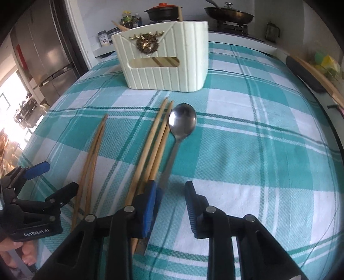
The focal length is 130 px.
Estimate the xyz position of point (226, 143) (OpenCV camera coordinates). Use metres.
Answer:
(0.069, -0.007, 0.151)

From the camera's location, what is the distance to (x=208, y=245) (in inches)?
3.65

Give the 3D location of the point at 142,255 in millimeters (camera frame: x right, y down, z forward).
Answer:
(-25, 100, 92)

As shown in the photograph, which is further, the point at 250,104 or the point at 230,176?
the point at 250,104

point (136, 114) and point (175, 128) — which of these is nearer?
point (175, 128)

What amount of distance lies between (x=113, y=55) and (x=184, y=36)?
1.919 ft

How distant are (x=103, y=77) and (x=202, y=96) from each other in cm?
32.0

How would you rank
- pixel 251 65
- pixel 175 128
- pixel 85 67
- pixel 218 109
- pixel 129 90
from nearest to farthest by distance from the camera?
1. pixel 175 128
2. pixel 218 109
3. pixel 129 90
4. pixel 251 65
5. pixel 85 67

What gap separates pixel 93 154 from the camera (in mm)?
165

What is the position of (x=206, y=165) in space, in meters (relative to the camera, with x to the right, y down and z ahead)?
(0.040, 0.018, 0.139)

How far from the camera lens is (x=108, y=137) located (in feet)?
0.591

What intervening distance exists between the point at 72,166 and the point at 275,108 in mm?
358

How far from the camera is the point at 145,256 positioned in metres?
0.092

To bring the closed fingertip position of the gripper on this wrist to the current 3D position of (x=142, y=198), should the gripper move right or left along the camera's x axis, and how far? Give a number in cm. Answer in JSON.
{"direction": "left", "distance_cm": 2.0}

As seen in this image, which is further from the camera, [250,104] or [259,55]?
[259,55]

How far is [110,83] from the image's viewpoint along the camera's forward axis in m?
0.289

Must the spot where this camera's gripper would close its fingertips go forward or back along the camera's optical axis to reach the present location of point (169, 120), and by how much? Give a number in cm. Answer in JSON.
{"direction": "forward", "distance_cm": 3.6}

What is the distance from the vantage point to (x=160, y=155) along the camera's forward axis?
0.149 meters

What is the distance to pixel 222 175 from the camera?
0.129 meters

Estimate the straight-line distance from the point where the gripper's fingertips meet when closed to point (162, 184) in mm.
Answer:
9

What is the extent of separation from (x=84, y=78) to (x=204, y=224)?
58.9 centimetres

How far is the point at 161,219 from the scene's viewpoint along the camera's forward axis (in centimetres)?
11.3

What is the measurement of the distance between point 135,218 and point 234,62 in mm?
426

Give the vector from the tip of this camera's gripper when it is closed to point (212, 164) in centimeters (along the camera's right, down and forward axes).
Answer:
(4.5, -1.9, 0.9)

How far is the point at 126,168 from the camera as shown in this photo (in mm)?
147

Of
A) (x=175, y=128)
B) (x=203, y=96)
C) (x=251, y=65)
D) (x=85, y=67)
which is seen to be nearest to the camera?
(x=175, y=128)

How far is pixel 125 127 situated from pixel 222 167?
14.2 cm
